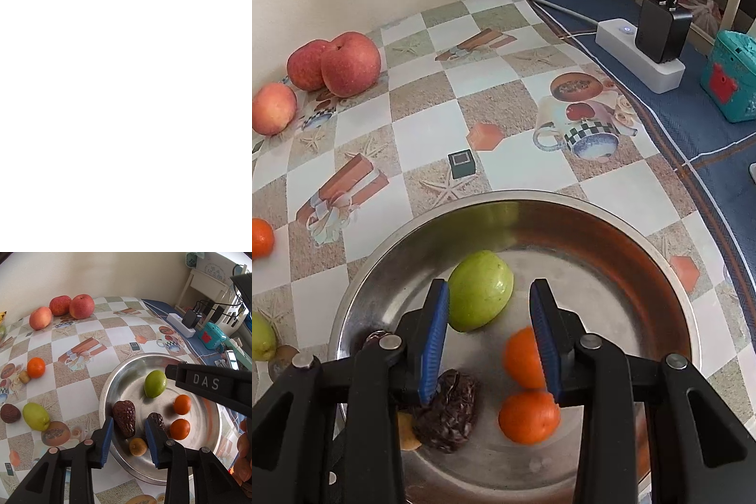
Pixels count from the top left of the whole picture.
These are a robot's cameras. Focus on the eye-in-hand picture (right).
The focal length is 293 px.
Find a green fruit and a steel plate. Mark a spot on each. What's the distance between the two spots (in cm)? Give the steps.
Green fruit: at (481, 297), depth ~ 16.1 cm
Steel plate: at (374, 266), depth ~ 17.6 cm
Offset in the image plane ~ 7.1 cm
Depth offset = 17.6 - 16.1 = 1.5 cm
Distance = sqrt(offset in the image plane**2 + depth offset**2) = sqrt(7.1**2 + 1.5**2) = 7.3 cm
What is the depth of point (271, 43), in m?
0.312
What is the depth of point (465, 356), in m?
0.175
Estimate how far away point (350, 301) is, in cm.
16.7
